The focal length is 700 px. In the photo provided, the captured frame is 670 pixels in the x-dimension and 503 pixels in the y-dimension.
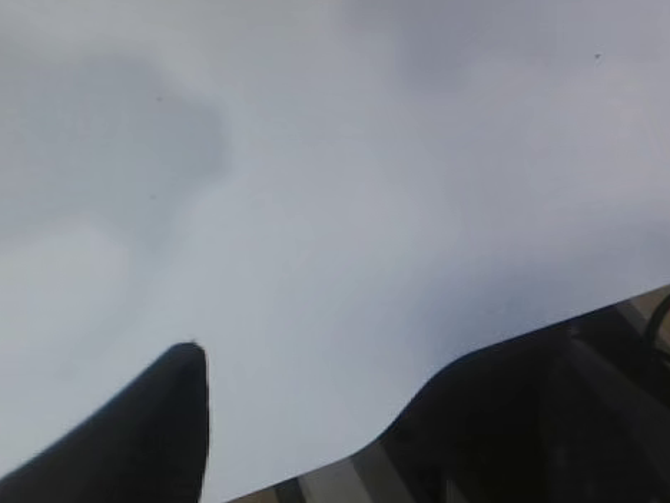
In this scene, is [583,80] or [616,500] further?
[583,80]

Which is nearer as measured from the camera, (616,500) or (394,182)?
(616,500)

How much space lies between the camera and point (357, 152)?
0.267 metres

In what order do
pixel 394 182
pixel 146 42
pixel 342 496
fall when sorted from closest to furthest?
1. pixel 146 42
2. pixel 394 182
3. pixel 342 496

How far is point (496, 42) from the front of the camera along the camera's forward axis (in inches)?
10.56

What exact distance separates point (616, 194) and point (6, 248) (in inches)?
9.25

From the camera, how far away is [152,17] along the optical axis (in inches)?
9.67

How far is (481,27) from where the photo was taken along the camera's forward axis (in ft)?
0.873

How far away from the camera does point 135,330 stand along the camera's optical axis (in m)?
0.265

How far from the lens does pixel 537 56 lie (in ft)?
0.892

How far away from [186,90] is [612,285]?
0.624ft

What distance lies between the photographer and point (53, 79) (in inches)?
9.60

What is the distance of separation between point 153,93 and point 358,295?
107 millimetres

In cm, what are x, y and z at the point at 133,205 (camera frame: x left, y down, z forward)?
(7.2, -1.7, 25.6)

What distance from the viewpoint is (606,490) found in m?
0.095

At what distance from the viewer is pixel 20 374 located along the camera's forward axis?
26.0 cm

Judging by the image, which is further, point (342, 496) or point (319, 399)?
point (342, 496)

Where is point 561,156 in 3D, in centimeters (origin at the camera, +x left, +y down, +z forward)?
(-9.2, -3.8, 28.2)

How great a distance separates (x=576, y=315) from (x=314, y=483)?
54.8 centimetres

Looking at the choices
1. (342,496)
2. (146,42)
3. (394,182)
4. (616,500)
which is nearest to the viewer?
(616,500)

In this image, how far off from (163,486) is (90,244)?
171 mm

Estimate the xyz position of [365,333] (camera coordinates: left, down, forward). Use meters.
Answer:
(-0.012, 0.032, 0.280)

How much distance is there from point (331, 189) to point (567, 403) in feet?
0.560
